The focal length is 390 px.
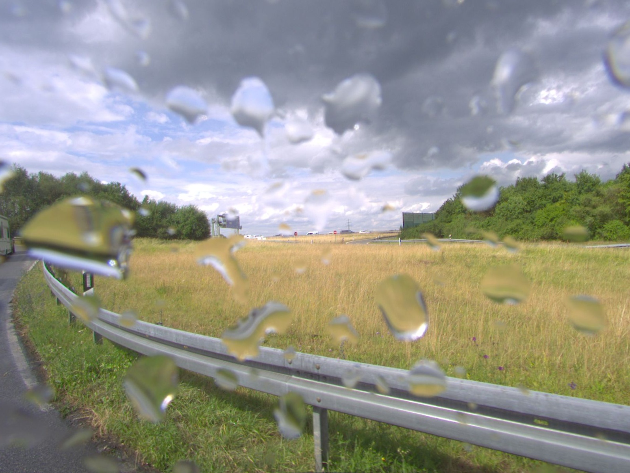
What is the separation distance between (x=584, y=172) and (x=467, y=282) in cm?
4462

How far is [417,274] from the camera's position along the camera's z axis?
16960 mm

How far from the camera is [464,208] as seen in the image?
69.3 m

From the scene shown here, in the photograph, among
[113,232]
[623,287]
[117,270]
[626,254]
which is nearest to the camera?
[623,287]

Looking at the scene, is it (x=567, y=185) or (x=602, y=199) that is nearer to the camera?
(x=602, y=199)

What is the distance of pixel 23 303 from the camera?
8326mm

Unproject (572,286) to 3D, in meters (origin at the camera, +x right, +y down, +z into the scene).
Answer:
(10.67, 2.00, 15.71)

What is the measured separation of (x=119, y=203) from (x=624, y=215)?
231 ft

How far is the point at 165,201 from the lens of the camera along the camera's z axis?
250 ft

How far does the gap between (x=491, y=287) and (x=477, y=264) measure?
22.0ft

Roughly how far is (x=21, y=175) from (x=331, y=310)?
233ft

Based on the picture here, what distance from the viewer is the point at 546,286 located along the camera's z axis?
52.5 ft

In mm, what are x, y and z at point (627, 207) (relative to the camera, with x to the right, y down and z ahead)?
(35355, -3144, 42909)

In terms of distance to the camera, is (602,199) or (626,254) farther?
(602,199)

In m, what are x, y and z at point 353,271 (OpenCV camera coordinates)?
(1.79, 1.56, 17.74)

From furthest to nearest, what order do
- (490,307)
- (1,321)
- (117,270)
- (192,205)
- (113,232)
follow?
(192,205) > (113,232) > (117,270) > (490,307) > (1,321)

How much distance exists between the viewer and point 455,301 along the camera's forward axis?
11941 millimetres

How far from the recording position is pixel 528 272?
19.2 metres

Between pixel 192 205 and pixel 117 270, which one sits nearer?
pixel 117 270

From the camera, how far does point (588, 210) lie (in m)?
46.3

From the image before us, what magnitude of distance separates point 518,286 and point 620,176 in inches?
1867

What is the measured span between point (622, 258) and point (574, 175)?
32.4 meters

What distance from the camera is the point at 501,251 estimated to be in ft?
97.7
